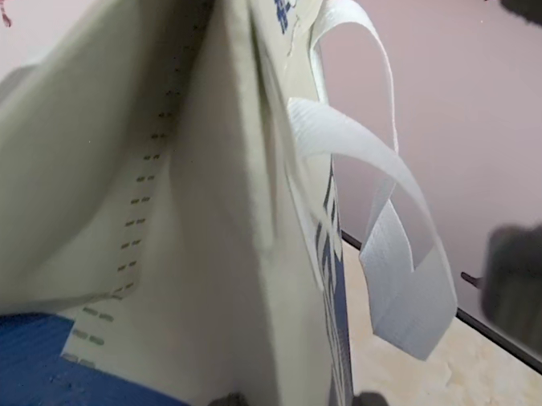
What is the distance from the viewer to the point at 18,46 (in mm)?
519

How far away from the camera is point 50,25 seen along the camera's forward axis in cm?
53.1

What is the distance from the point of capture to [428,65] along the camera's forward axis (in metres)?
0.539

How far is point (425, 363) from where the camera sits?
411 millimetres

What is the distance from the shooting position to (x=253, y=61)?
78 millimetres

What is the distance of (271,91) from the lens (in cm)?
8.1

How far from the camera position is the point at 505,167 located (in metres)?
0.510

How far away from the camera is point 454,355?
428 millimetres

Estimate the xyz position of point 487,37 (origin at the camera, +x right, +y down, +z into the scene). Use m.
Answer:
(0.208, -0.150, 0.494)

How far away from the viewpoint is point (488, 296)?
0.233ft
